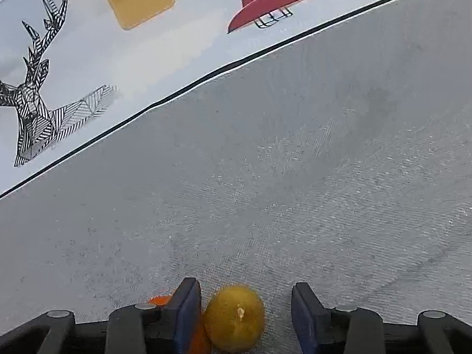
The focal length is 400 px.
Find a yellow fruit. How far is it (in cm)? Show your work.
Position in the image: (233, 317)
Opposite edges: (233, 285), (233, 353)
Apparent size = 353 - 285 = 68 px
True size ≈ 2.9 cm
Depth = focal length * true size / apparent size = 400 * 2.9 / 68 = 17.1 cm
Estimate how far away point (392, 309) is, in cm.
15.0
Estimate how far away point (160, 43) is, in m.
0.351
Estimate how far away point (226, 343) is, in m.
0.155
